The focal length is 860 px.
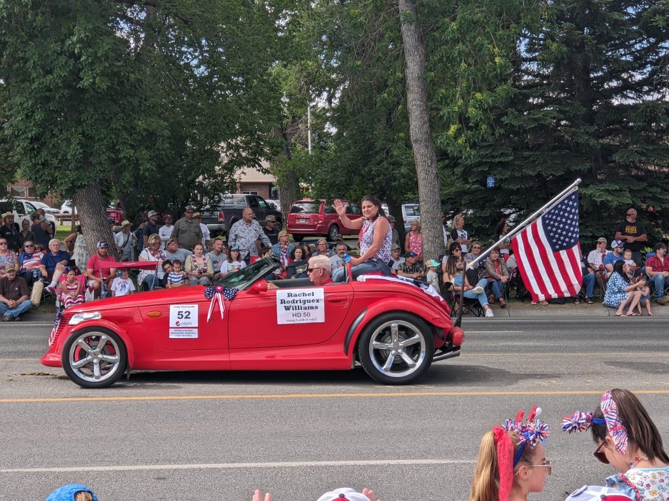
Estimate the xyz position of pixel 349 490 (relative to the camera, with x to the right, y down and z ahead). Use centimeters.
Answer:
(4, 72, 257)

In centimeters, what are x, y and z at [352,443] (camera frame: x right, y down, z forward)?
(15, 156, 697)

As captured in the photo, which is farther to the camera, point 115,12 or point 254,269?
point 115,12

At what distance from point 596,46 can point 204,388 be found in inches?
614

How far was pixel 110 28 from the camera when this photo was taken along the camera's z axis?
20094 millimetres

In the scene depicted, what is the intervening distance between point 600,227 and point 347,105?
8949 mm

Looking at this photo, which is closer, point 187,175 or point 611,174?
point 611,174

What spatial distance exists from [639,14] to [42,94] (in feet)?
47.0

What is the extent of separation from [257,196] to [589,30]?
74.7ft

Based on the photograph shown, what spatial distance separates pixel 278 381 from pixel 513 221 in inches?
578

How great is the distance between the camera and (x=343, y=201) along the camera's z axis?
106 ft

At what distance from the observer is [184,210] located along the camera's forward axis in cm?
2783

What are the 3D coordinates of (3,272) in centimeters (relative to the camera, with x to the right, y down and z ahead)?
(-654, 43, 1703)

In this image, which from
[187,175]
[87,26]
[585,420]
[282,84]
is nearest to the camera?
[585,420]

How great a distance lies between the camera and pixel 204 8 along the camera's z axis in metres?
22.2

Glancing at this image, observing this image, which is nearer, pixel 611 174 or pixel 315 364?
pixel 315 364

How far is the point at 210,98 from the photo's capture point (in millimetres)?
23453

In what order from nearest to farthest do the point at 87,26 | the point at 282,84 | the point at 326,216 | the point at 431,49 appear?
the point at 87,26 < the point at 431,49 < the point at 282,84 < the point at 326,216

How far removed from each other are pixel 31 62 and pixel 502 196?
12.0 m

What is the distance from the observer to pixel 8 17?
1788 cm

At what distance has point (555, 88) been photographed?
21844 mm

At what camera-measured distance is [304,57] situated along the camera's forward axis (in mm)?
27250

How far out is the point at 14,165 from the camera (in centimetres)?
2491
